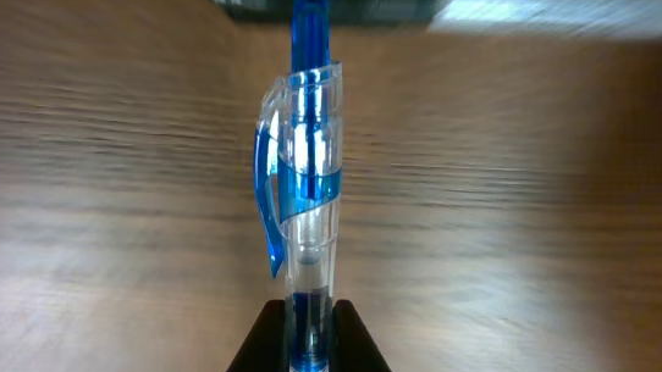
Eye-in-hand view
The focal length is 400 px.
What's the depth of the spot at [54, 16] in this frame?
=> 9.1 centimetres, roughly.
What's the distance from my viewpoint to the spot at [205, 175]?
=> It's roughly 10.9 centimetres from the lens.
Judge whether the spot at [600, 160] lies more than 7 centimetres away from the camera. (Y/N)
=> Y
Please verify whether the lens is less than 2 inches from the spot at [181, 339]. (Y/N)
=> N
